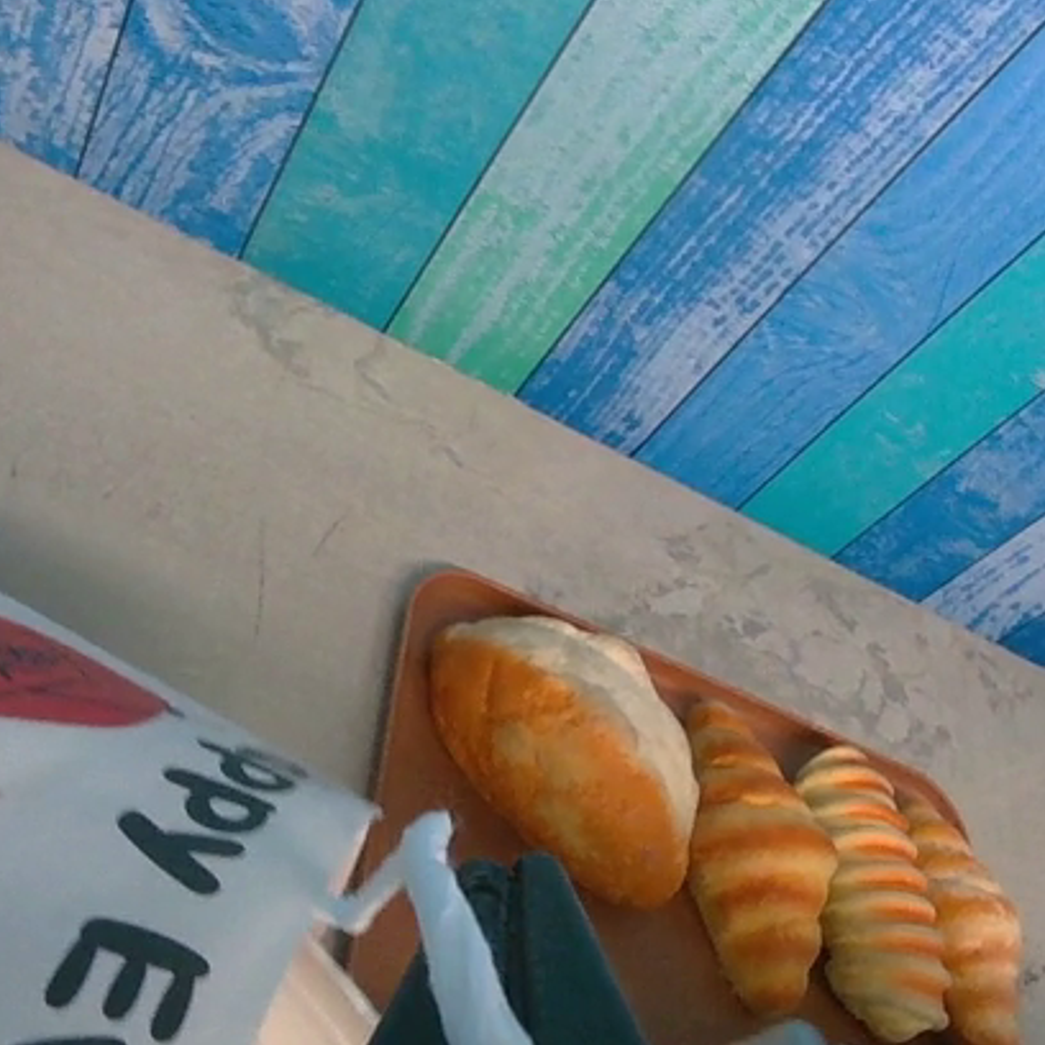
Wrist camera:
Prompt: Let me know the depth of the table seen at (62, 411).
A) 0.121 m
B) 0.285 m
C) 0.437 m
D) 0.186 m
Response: C) 0.437 m

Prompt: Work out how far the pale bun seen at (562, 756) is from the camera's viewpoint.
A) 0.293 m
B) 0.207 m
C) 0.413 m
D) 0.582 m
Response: C) 0.413 m

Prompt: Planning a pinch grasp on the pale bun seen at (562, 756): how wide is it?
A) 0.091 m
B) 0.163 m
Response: A) 0.091 m

